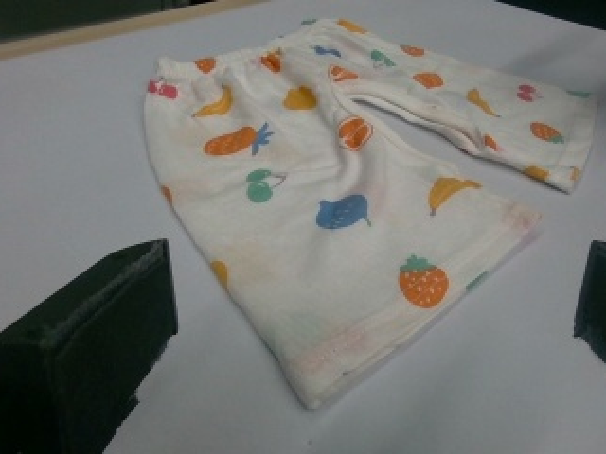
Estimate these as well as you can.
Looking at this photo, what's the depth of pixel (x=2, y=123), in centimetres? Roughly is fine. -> About 28 centimetres.
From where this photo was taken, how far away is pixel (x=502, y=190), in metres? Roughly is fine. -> About 0.24 metres.
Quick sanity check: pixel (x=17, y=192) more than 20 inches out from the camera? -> No.
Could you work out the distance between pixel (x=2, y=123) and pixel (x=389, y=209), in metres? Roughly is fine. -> About 0.26 metres.
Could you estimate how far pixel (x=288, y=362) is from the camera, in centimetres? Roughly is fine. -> About 16 centimetres.
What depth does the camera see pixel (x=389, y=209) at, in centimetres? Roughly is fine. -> About 22 centimetres.
